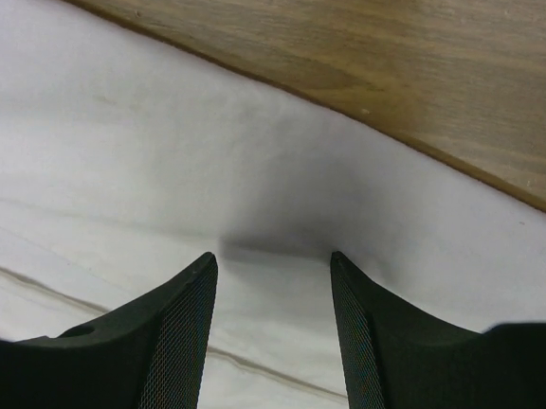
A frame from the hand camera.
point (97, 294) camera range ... 0.192 m
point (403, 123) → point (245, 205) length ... 0.065 m
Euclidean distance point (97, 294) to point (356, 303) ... 0.151 m
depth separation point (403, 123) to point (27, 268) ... 0.076 m
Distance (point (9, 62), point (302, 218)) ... 0.119 m
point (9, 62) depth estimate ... 0.135 m
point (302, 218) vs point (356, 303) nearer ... point (356, 303)
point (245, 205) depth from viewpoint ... 0.146 m
